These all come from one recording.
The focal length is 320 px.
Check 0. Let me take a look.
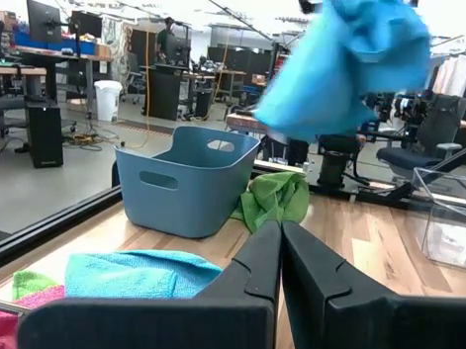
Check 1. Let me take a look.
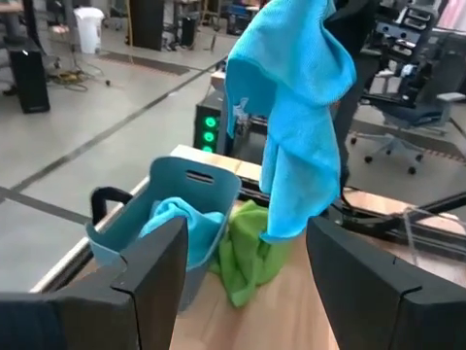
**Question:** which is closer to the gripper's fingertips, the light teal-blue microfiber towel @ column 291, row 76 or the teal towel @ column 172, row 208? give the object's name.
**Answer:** light teal-blue microfiber towel

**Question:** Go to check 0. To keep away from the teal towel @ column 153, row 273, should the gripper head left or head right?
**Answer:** right

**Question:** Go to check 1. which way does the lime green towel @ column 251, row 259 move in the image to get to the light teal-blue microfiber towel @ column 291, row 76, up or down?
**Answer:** up

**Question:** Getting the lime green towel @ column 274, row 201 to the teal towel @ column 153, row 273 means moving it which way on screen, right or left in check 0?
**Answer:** left

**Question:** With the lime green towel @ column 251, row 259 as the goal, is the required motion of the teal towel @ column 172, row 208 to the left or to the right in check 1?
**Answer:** right

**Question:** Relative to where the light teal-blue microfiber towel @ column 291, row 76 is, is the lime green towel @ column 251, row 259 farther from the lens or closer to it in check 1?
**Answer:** farther

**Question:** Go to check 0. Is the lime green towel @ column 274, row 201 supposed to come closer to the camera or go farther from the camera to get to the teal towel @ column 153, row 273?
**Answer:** closer

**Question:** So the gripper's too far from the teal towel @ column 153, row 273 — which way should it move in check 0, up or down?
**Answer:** down

